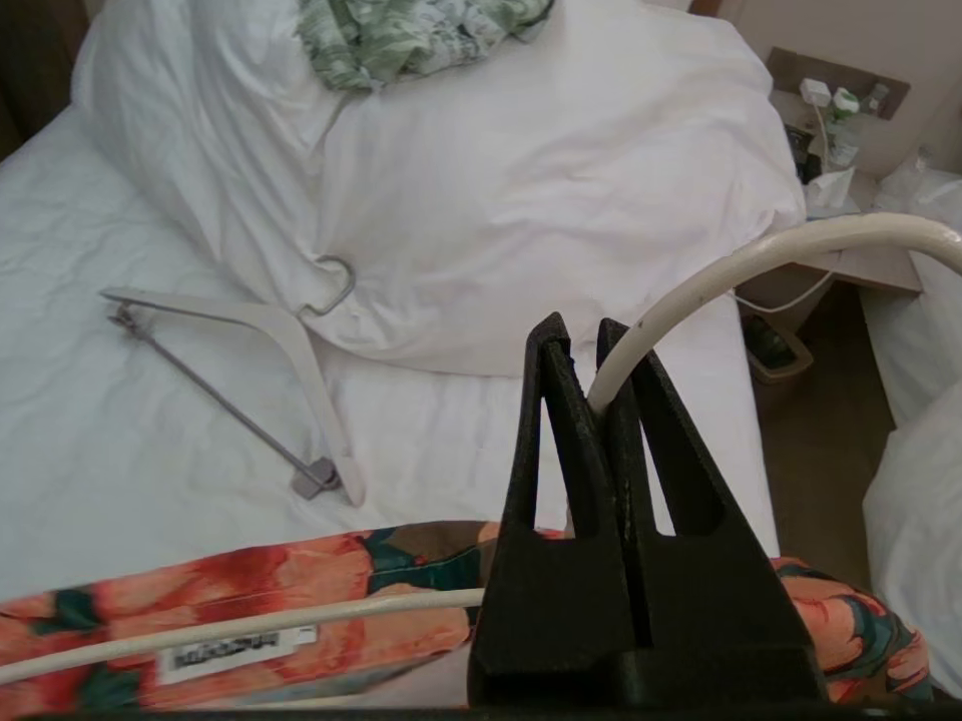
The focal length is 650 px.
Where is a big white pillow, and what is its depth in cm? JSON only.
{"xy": [524, 186], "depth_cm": 79.0}
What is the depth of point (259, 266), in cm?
85.6
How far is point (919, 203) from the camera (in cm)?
143.2
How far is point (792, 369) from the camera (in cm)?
147.8
